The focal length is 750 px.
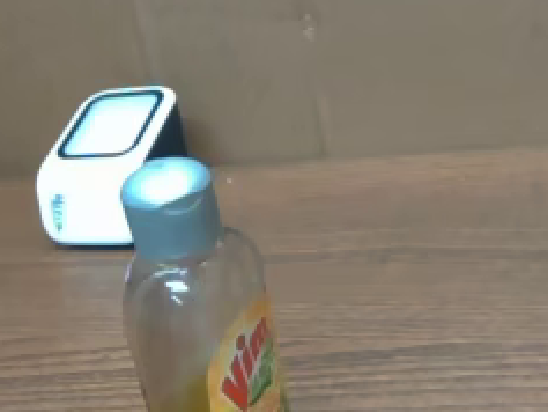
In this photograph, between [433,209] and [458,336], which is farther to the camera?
[433,209]

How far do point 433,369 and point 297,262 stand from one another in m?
0.145

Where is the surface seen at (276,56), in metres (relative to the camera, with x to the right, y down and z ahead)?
(0.002, -0.124, 0.623)

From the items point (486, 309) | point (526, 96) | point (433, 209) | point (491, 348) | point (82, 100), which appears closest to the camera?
point (491, 348)

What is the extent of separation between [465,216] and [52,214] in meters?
0.307

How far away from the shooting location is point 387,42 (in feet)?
1.946

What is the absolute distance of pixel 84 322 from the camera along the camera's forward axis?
484mm

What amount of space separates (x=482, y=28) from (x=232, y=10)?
7.88 inches

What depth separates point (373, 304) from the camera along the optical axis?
0.445m

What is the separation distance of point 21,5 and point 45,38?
1.34 inches

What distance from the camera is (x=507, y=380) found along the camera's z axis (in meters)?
0.366

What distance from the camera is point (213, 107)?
66.1 cm

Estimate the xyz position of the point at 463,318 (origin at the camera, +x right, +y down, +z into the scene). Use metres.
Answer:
(0.106, 0.062, 0.418)

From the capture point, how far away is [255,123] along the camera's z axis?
25.86 inches

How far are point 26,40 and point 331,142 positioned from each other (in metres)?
0.294

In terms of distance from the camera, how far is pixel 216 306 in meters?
0.255

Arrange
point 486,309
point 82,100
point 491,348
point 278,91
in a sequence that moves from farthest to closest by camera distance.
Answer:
point 82,100 > point 278,91 > point 486,309 > point 491,348

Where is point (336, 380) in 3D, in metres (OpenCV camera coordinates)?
(0.032, 0.090, 0.391)

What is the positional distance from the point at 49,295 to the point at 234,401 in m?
0.295

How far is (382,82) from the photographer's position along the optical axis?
608 millimetres

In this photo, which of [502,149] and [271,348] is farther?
[502,149]

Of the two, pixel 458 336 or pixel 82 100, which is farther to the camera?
pixel 82 100

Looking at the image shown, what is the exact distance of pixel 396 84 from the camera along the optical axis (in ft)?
1.990
